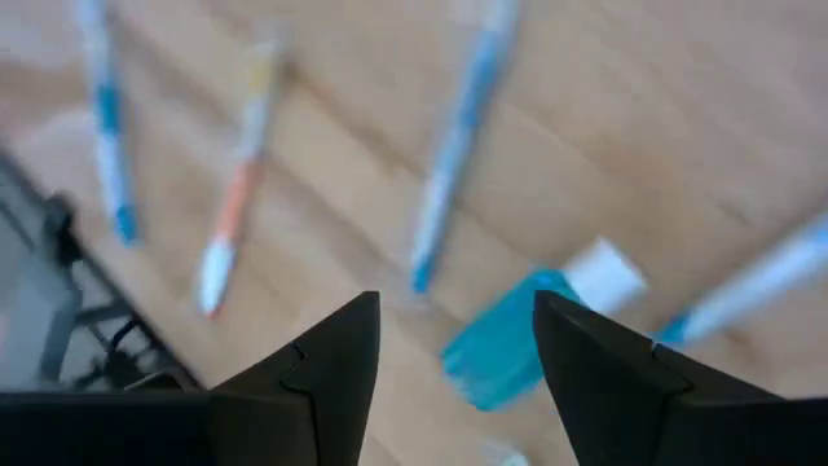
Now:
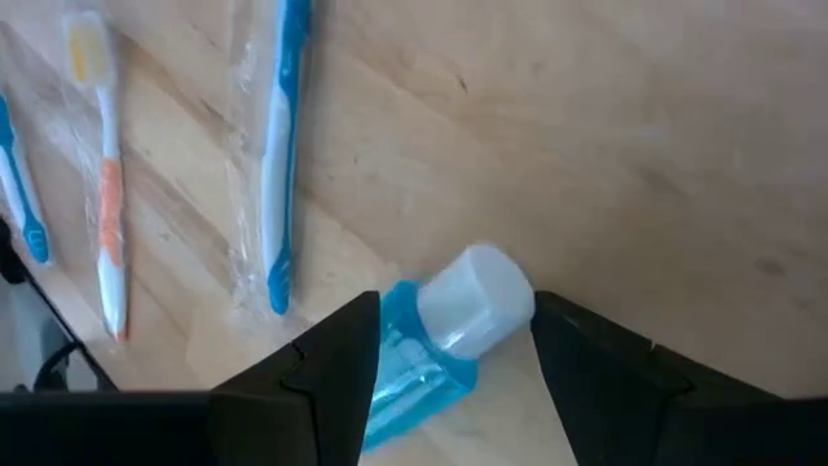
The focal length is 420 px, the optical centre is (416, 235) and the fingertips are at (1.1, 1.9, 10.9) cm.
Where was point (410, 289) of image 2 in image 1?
[554, 274]
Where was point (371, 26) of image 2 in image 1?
[531, 90]
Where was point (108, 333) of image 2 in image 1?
[196, 312]
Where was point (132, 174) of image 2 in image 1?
[265, 173]
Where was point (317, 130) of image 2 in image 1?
[474, 156]
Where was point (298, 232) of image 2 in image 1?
[446, 233]
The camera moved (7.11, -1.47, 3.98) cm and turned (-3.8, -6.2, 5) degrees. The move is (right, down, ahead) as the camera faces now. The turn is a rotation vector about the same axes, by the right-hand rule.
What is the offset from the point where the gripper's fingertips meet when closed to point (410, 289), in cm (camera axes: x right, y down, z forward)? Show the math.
Match in image 1: (554, 274)
Lens distortion: small
With the camera's turn undone = (554, 274) rotated by (3.8, 6.2, -5) degrees = (608, 232)
Shift in x = 608 - 410 = 198 px
Pixels from centre = 608 - 416 = 192 px
Depth = (focal length · move right - pixels from centre · move ahead) / shift = (420 · 7.11 - 192 · 3.98) / 198 = (2986.2 - 764.16) / 198 = 2222.04 / 198 = 11.2 cm
Right of the camera = (x - centre x) · depth / focal length = (410 - 416) · 11.2 / 420 = -0.2 cm
Down from the camera = (y - centre y) · depth / focal length = (289 - 235) · 11.2 / 420 = 1.4 cm
From the fingertips = (right, down, depth) - fingertips = (-0.2, 1.4, 11.2) - (1.1, 1.9, 10.9) = (-1.3, -0.5, 0.3) cm
Between the fingers? yes
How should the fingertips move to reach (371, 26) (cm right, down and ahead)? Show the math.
Match in image 1: (531, 90)
Lens distortion: small
With the camera's turn undone = (531, 90) rotated by (3.8, 6.2, -5) degrees = (570, 40)
Shift in x = 570 - 371 = 199 px
Pixels from centre = 570 - 416 = 154 px
Depth = (focal length · move right - pixels from centre · move ahead) / shift = (420 · 7.11 - 154 · 3.98) / 199 = (2986.2 - 612.92) / 199 = 2373.28 / 199 = 11.9 cm
Right of the camera = (x - centre x) · depth / focal length = (371 - 416) · 11.9 / 420 = -1.3 cm
Down from the camera = (y - centre y) · depth / focal length = (26 - 235) · 11.9 / 420 = -5.9 cm
From the fingertips = (right, down, depth) - fingertips = (-1.3, -5.9, 11.9) - (1.1, 1.9, 10.9) = (-2.4, -7.8, 1.0) cm
Between the fingers? no
